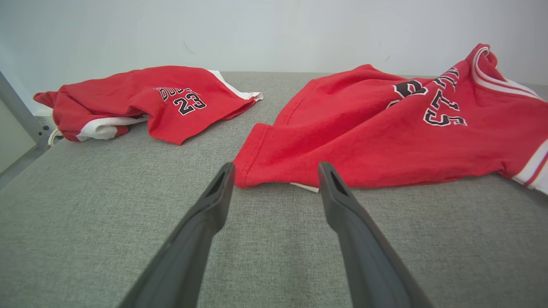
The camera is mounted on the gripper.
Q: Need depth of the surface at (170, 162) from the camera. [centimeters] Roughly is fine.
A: 21
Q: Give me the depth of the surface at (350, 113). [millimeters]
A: 214
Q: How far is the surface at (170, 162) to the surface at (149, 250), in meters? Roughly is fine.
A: 0.09
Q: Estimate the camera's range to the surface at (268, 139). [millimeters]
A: 198
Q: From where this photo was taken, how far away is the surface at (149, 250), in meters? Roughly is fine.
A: 0.15
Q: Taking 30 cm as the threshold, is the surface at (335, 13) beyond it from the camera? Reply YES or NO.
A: YES
